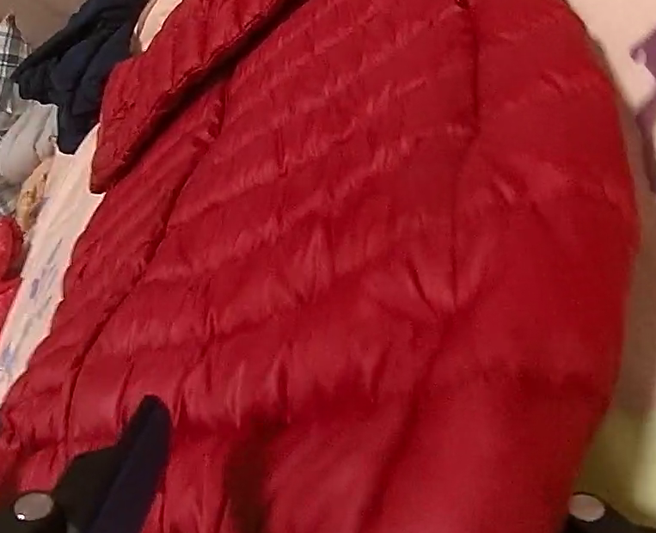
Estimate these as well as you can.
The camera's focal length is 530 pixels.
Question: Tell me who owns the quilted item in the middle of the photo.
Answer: The photo can't show who owns it, so I can't tell.

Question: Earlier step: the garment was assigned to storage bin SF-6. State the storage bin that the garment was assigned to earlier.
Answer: Bin SF-6

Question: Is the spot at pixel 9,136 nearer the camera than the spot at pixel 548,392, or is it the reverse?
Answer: The spot at pixel 548,392

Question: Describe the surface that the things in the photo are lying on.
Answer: They are lying on a pale, light-coloured fabric with a printed pattern, which looks like bedding.

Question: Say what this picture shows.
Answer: A shiny red quilted puffer jacket is spread out on pale patterned fabric, with other clothes heaped at the upper left and dark gripper parts at the bottom edge.

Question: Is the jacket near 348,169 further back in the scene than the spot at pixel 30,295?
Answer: Nope

